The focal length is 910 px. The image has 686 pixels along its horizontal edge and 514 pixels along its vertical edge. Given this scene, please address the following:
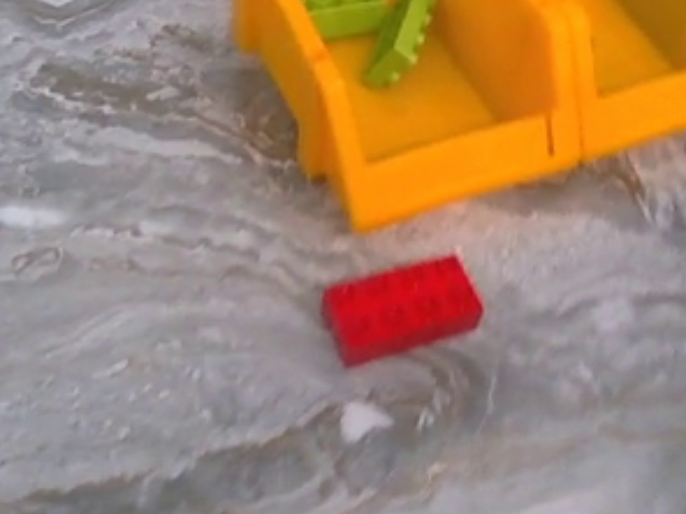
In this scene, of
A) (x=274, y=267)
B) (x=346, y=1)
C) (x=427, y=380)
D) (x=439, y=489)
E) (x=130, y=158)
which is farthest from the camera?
(x=346, y=1)

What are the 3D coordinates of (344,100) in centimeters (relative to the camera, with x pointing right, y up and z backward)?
(0.1, 6.4, -38.6)

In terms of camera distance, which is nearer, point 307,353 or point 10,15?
point 307,353

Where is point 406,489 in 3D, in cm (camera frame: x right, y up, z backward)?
(2.6, -9.5, -36.3)

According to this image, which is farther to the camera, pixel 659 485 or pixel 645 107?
pixel 645 107

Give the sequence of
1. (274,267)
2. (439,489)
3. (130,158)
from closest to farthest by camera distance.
(439,489), (274,267), (130,158)

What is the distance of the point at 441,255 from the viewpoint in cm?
43.2

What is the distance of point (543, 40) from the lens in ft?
1.39

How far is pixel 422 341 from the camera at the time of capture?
397mm

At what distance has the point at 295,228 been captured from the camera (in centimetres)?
43.5

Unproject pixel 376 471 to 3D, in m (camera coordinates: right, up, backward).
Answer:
(0.014, -0.088, -0.367)

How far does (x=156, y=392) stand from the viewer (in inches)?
14.97

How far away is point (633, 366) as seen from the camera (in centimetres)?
40.5

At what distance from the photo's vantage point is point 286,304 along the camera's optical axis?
1.345ft

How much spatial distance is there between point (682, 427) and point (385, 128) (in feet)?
0.68

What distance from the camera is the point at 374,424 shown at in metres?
0.38

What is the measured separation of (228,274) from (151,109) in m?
0.11

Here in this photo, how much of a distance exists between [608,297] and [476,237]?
2.74 inches

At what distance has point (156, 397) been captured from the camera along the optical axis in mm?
379

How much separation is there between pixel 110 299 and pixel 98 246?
0.096 ft

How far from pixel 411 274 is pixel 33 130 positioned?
198mm

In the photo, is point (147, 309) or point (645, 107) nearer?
point (147, 309)

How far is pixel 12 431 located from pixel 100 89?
189mm
